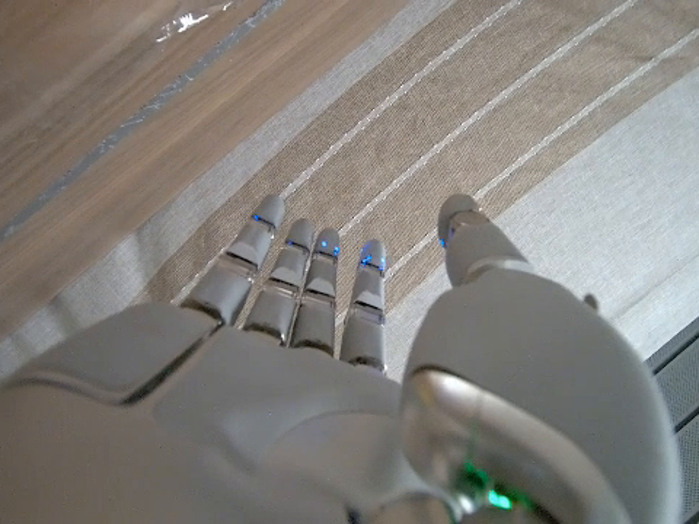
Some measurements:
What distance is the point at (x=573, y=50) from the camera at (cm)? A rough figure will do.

About 57 cm.

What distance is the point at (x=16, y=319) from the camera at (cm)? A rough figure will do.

About 46 cm.

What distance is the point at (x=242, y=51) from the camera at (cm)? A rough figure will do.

About 30 cm.

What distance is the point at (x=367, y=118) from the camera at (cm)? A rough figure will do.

About 53 cm.

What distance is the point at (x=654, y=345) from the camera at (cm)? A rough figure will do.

About 68 cm.

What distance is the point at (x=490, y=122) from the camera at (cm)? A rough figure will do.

About 56 cm.

